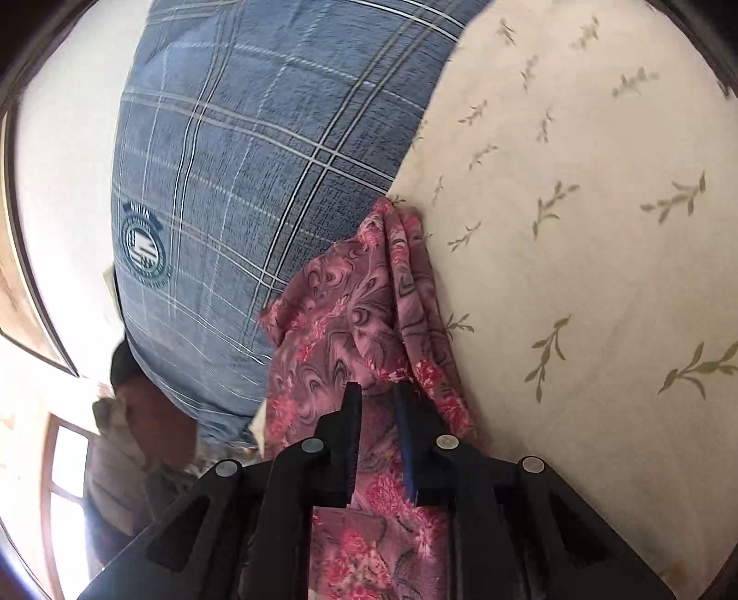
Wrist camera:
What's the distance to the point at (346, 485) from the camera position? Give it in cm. It's 6.9 centimetres away.
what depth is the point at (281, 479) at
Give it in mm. Close to 65 millimetres.
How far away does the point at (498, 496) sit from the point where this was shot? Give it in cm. 6.4 centimetres or so.
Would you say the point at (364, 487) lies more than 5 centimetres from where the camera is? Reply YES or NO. YES.
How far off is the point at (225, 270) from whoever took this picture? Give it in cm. Maybe 30.9 centimetres.
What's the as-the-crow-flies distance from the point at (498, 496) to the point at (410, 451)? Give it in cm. They're about 3.1 centimetres apart.
